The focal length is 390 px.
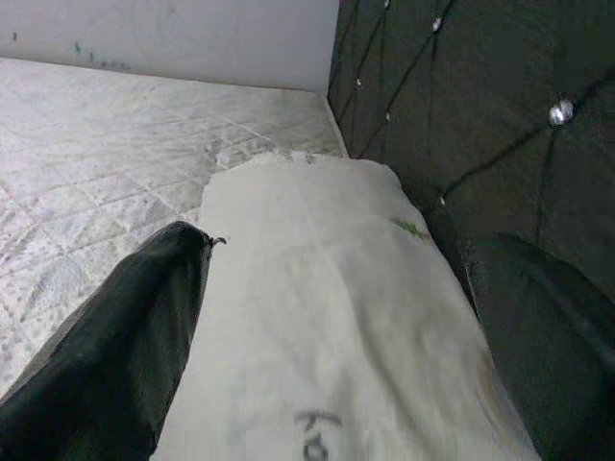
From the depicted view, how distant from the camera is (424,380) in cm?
30.3

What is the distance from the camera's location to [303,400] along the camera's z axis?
28.8cm

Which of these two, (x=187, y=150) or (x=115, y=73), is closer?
(x=187, y=150)

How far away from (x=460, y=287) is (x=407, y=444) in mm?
190

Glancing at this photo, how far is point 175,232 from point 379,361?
256 mm

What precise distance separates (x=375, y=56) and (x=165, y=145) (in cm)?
51.9

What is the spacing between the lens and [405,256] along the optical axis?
1.366 ft

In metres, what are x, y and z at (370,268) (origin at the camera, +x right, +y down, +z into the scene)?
(0.061, 0.041, 0.386)

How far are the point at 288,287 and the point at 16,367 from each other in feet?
1.098

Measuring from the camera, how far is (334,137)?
1090 mm

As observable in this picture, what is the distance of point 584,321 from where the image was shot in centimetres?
6.4

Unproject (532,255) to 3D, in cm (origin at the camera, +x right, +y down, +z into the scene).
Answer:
(4.7, 0.6, 8.1)

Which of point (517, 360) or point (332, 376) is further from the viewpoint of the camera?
point (332, 376)

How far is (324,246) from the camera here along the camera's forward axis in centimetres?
41.2

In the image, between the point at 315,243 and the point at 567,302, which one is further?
the point at 315,243

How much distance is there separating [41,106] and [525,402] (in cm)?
124.9

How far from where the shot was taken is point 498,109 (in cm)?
39.3

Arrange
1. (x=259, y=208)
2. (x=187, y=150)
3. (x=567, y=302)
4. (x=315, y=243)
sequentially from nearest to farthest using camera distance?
(x=567, y=302), (x=315, y=243), (x=259, y=208), (x=187, y=150)

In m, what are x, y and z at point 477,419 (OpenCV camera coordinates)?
(0.124, 0.141, 0.288)

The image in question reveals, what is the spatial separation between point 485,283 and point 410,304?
0.276m

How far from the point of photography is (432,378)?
306 millimetres

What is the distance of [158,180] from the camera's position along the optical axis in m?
0.808

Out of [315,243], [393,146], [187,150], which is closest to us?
[315,243]
